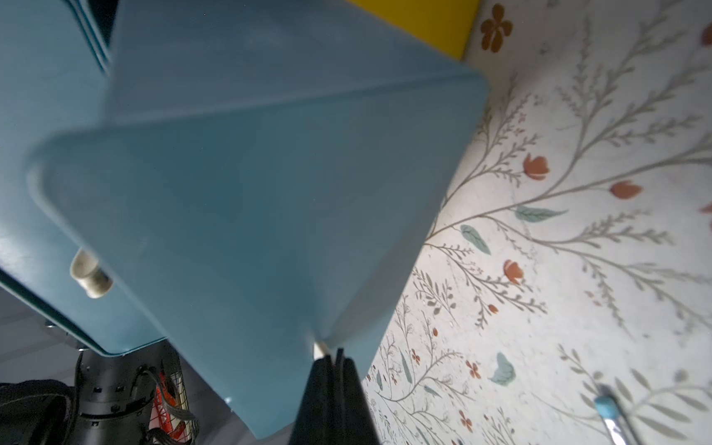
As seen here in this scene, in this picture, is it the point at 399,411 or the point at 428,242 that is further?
the point at 399,411

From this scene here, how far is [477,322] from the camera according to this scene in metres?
0.188

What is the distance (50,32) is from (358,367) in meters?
0.164

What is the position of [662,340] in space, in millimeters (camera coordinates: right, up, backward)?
(105, -38, -105)

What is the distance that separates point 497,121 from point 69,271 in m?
0.213

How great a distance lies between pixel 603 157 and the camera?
0.106 m

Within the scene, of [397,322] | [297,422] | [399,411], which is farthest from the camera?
[399,411]

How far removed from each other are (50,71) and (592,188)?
185 millimetres

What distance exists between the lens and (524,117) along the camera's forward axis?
0.127 meters

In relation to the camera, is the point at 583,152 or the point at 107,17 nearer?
the point at 107,17

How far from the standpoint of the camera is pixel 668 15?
0.275ft

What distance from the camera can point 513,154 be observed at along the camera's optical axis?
0.136 meters

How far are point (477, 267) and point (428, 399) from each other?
0.167 meters

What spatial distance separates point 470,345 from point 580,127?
0.471 ft

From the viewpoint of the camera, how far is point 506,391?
180 mm

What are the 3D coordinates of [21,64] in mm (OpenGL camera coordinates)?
(-95, 42, -71)

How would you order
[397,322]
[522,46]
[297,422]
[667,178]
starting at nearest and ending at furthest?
[297,422] → [667,178] → [522,46] → [397,322]

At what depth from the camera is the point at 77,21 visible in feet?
0.234

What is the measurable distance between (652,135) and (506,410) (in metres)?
0.163

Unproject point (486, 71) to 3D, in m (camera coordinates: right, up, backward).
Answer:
(0.062, 0.068, -0.137)

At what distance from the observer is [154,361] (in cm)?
23.3

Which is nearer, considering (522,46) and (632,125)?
(632,125)

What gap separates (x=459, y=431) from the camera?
0.789ft
